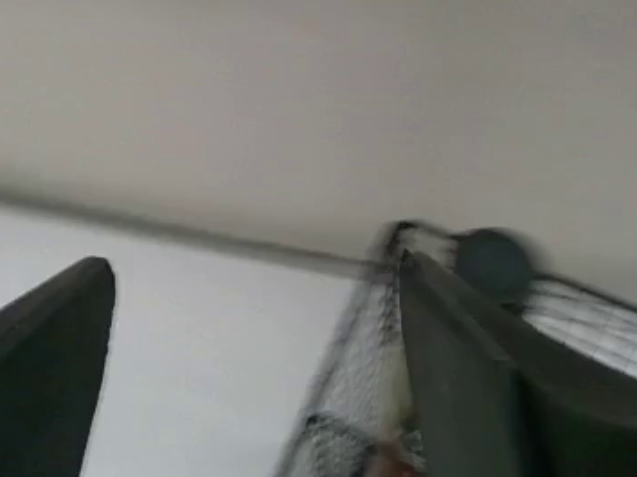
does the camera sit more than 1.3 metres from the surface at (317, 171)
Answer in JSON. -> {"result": false}
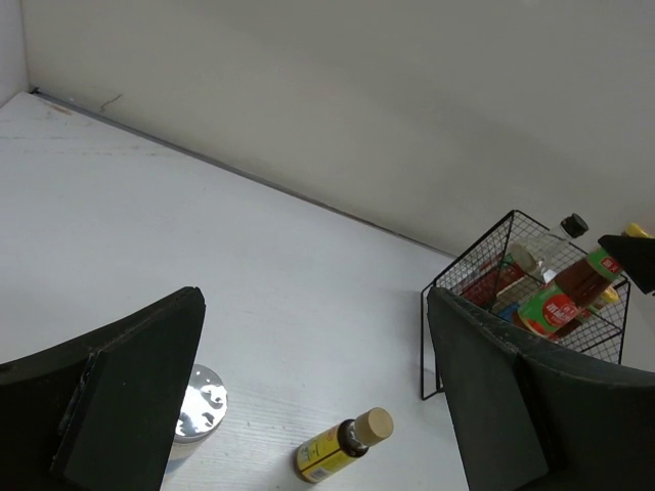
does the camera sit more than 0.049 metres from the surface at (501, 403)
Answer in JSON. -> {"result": true}
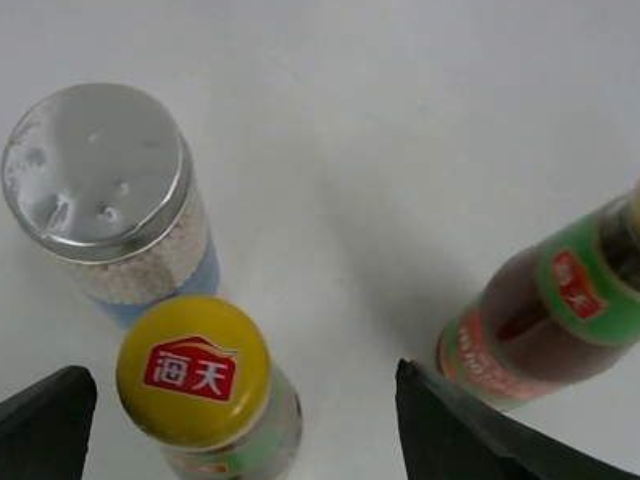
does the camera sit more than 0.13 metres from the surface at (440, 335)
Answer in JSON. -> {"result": true}
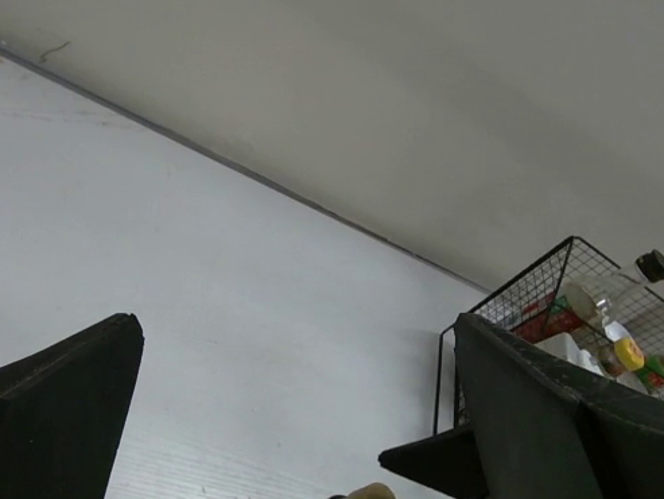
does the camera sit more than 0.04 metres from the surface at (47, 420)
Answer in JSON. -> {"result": true}
